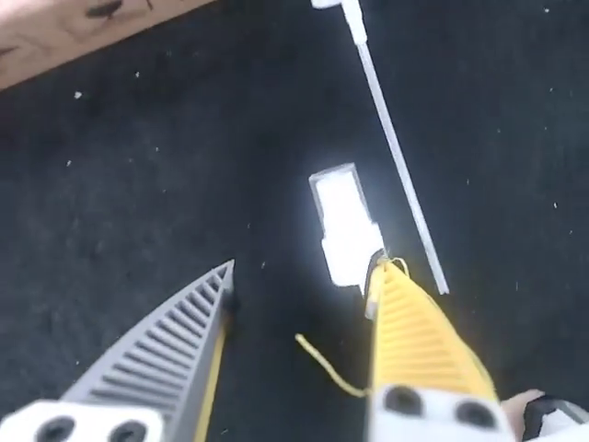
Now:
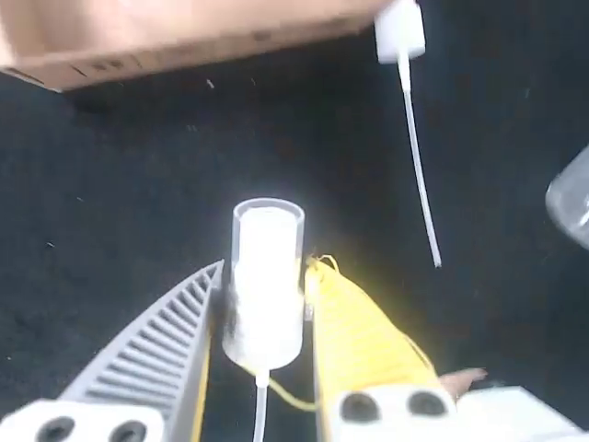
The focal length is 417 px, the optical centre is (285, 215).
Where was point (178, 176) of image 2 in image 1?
[69, 223]
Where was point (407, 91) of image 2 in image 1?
[361, 43]
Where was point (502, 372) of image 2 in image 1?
[560, 385]
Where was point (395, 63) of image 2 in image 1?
[338, 5]
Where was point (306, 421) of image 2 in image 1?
out of view
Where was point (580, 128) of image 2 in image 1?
out of view
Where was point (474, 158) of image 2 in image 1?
[475, 114]
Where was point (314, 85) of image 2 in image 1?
[228, 61]
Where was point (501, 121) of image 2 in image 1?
[504, 54]
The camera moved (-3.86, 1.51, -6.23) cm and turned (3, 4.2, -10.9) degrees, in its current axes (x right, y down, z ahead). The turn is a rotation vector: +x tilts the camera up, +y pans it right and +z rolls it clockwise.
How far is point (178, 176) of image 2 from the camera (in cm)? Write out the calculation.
Match in image 1: (69, 223)
Lens distortion: small
Corrected for the turn = (69, 223) rotated by (-3, -4.2, 10.9) degrees = (29, 200)
Shift in x = 29 − 178 = -149 px
Pixels from centre = 29 − 285 = -256 px
Depth = (focal length × move right − pixels from centre × move ahead) ÷ shift = (417 × (-3.86) − (-256) × (-6.23)) ÷ (-149) = (-1609.62 − 1594.88) ÷ (-149) = -3204.5 ÷ (-149) = 21.5 cm
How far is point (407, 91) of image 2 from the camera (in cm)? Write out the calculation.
Match in image 1: (361, 43)
Lens distortion: small
Corrected for the turn = (361, 43) rotated by (-3, -4.2, 10.9) degrees = (357, 84)
Shift in x = 357 − 407 = -50 px
Pixels from centre = 357 − 285 = 72 px
Depth = (focal length × move right − pixels from centre × move ahead) ÷ shift = (417 × (-3.86) − 72 × (-6.23)) ÷ (-50) = (-1609.62 − (-448.56)) ÷ (-50) = -1161.06 ÷ (-50) = 23.2 cm
